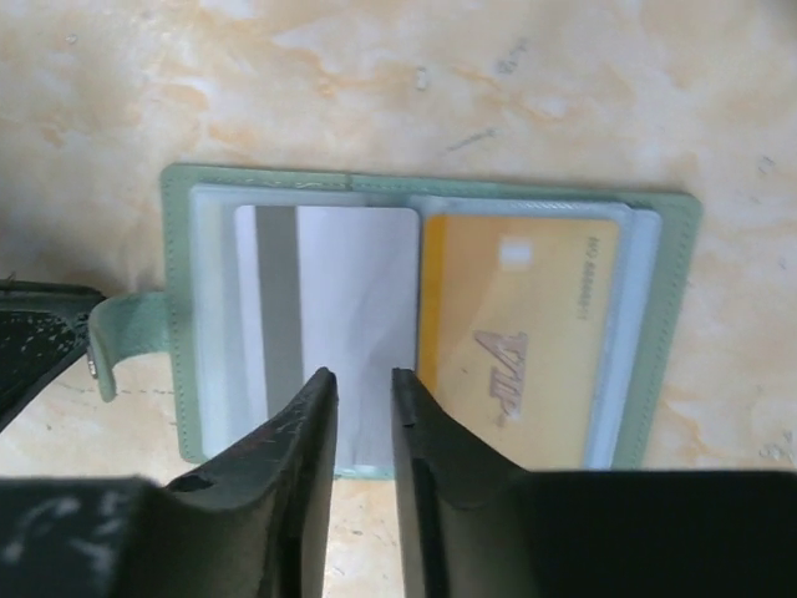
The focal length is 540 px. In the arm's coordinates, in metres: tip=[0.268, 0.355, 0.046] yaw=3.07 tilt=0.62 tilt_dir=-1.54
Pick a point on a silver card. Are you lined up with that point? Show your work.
Silver card: at (350, 299)
Where the gripper would land if lowered straight down: (372, 346)
Error right in the picture ≈ -0.007 m
Error up in the picture ≈ 0.016 m
Picture right, in the arm's axes = (cos(yaw), sin(yaw)) = (cos(3.07), sin(3.07)) = (-0.997, 0.072)
Picture up, in the arm's axes = (-sin(yaw), cos(yaw)) = (-0.072, -0.997)
Move = error right × picture right + error up × picture up = -0.007 × (-0.997, 0.072) + 0.016 × (-0.072, -0.997) = (0.006, -0.016) m
Goal = tip + move = (0.268, 0.355) + (0.006, -0.016) = (0.274, 0.339) m
Distance to move = √(0.006² + (-0.016)²) = 0.017 m
Lined up (within 0.02 m)? 0.017 < 0.02, so yes
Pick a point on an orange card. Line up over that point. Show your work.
Orange card: at (512, 338)
Where the gripper would land if lowered straight down: (372, 346)
Error right in the picture ≈ 0.044 m
Error up in the picture ≈ 0.003 m
Picture right, in the arm's axes = (cos(yaw), sin(yaw)) = (cos(3.07), sin(3.07)) = (-0.997, 0.072)
Picture up, in the arm's axes = (-sin(yaw), cos(yaw)) = (-0.072, -0.997)
Move = error right × picture right + error up × picture up = 0.044 × (-0.997, 0.072) + 0.003 × (-0.072, -0.997) = (-0.044, 0.000) m
Goal = tip + move = (0.268, 0.355) + (-0.044, 0.000) = (0.224, 0.355) m
Distance to move = √((-0.044)² + 0.000²) = 0.044 m
Lined up before moving (within 0.02 m)? 0.044 ≥ 0.02, so no
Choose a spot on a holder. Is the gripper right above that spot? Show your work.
Holder: at (178, 310)
Where the gripper would land if lowered straight down: (372, 346)
Error right in the picture ≈ -0.065 m
Error up in the picture ≈ 0.009 m
Picture right, in the arm's axes = (cos(yaw), sin(yaw)) = (cos(3.07), sin(3.07)) = (-0.997, 0.072)
Picture up, in the arm's axes = (-sin(yaw), cos(yaw)) = (-0.072, -0.997)
Move = error right × picture right + error up × picture up = -0.065 × (-0.997, 0.072) + 0.009 × (-0.072, -0.997) = (0.064, -0.014) m
Goal = tip + move = (0.268, 0.355) + (0.064, -0.014) = (0.332, 0.341) m
Distance to move = √(0.064² + (-0.014)²) = 0.066 m
Lined up (within 0.02 m)? 0.066 ≥ 0.02, so no
